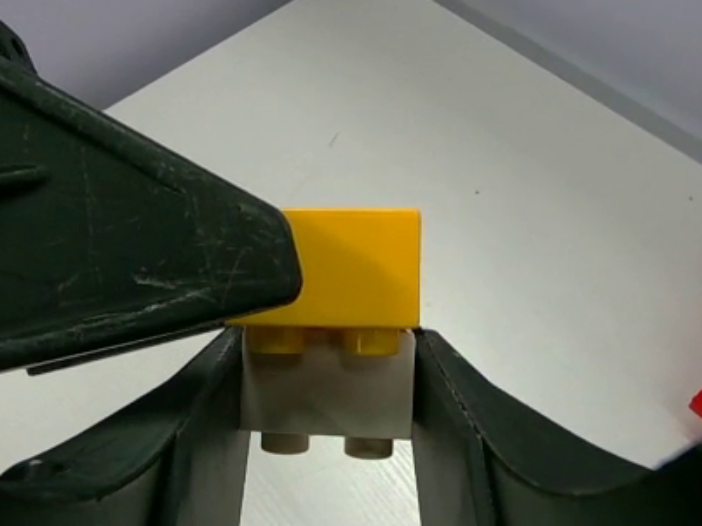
Tell me the distance from the camera to the grey lego at pixel [326, 392].
A. 12.2 centimeters
B. 6.7 centimeters
A
How far from the camera would you say the surface at [295, 101] is?
A. 15.9 centimeters
B. 31.5 centimeters
C. 62.4 centimeters
C
Check which of the surface at [612, 385] and the surface at [675, 129] is farther from the camera.
A. the surface at [612, 385]
B. the surface at [675, 129]
B
Estimate the real-world distance between the surface at [612, 385] and the grey lego at pixel [326, 392].
A. 36.6 centimeters
B. 108.3 centimeters
C. 63.0 centimeters
A
Now find how far the surface at [452, 321] is from the surface at [295, 101].
A. 41.7 centimeters
B. 26.5 centimeters
C. 10.7 centimeters
D. 16.9 centimeters
B
What's the distance to the surface at [452, 321] from the camera position?
A. 48.0 centimeters
B. 100.8 centimeters
C. 10.9 centimeters
D. 22.9 centimeters
A
What depth does the camera see the surface at [582, 356] at?
A. 45.5 centimeters
B. 80.0 centimeters
C. 25.8 centimeters
A
